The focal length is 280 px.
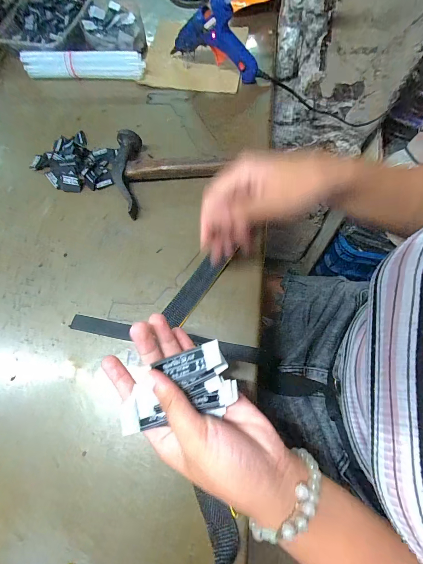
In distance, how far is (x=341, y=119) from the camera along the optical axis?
1.646ft

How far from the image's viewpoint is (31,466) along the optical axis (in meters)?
0.26

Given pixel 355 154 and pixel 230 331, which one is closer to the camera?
pixel 230 331

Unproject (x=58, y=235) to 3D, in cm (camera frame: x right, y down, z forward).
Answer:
(-19.5, -5.9, 35.2)

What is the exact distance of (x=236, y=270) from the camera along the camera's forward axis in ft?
1.02

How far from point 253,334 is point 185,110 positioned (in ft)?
1.16

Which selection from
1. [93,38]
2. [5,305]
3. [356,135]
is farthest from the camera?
[356,135]

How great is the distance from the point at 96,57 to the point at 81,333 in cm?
42.8

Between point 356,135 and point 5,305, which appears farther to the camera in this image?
point 356,135

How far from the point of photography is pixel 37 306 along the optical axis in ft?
1.04

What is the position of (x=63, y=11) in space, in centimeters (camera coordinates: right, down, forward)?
(-25.4, -46.5, 47.6)

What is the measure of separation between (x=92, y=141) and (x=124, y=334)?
300mm

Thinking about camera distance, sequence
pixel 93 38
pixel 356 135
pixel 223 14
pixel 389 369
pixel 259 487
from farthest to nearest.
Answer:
pixel 356 135, pixel 93 38, pixel 223 14, pixel 389 369, pixel 259 487

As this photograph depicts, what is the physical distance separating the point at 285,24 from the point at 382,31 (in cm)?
15.8

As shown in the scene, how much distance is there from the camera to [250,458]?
0.17 metres

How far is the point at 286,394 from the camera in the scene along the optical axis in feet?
1.28

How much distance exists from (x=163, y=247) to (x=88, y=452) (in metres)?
0.23

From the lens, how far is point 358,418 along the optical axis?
0.28 metres

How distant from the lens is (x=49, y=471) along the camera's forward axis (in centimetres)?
26.1

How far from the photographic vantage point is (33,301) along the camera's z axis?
32.0 centimetres

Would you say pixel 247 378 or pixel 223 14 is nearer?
pixel 247 378

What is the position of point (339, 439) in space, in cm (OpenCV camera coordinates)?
(16.5, 20.3, 35.7)

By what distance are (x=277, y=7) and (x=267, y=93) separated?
0.649 ft
